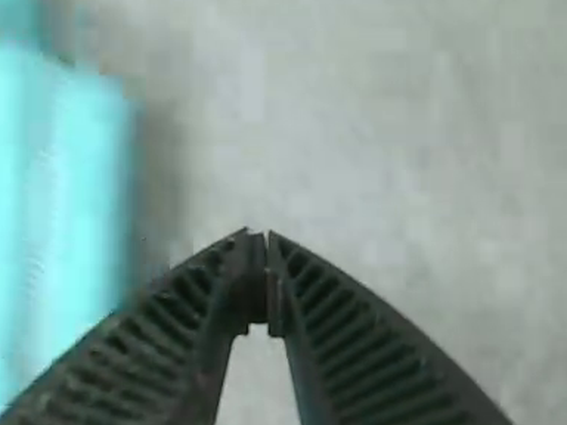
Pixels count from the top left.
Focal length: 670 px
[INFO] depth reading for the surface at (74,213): 157 mm
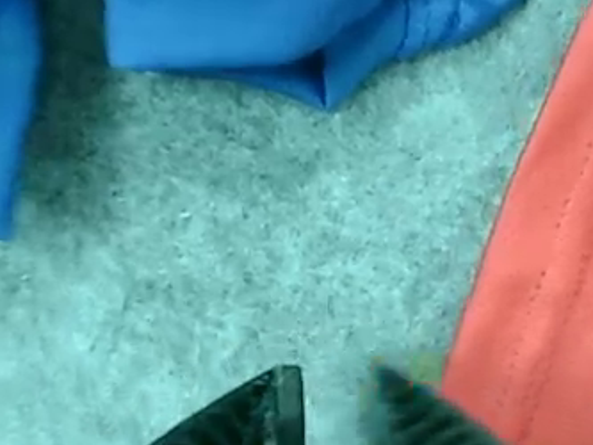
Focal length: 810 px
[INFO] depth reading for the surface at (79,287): 152 mm
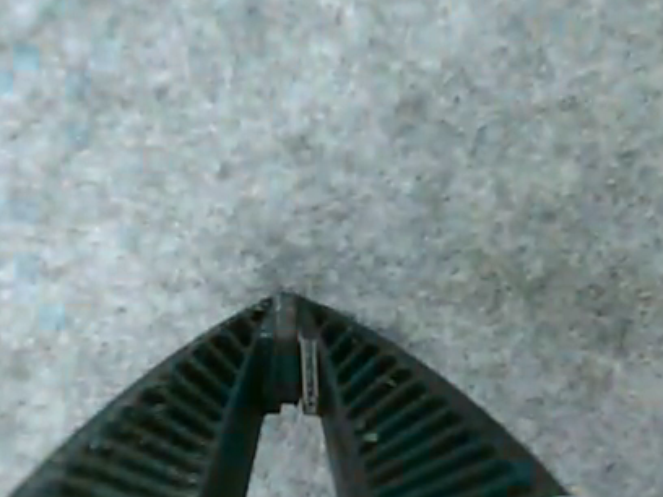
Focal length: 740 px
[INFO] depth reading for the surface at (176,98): 106 mm
